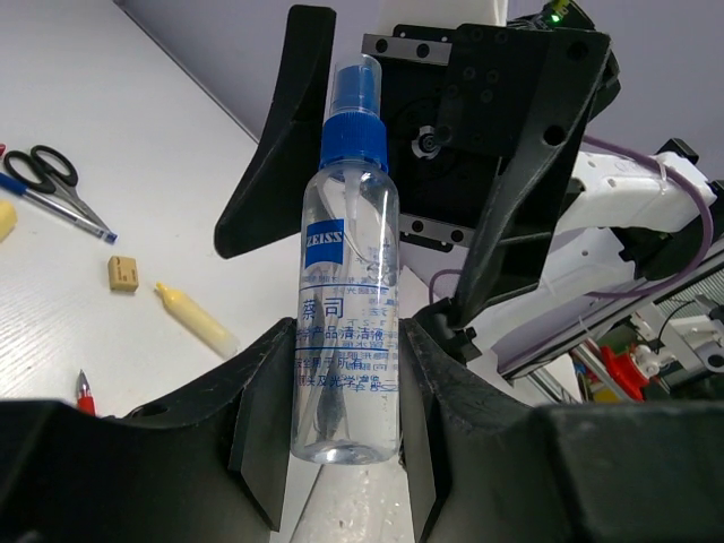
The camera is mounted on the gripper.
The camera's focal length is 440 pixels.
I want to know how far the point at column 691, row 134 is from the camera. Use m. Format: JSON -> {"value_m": 0.642}
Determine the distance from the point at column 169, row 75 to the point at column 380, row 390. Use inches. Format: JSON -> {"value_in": 29.4}
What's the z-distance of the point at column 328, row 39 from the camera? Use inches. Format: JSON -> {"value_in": 7.6}
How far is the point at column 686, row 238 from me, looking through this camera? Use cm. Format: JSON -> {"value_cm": 42.7}
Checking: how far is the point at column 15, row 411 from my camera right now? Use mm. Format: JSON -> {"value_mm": 35}
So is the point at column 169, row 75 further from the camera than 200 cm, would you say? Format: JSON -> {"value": false}
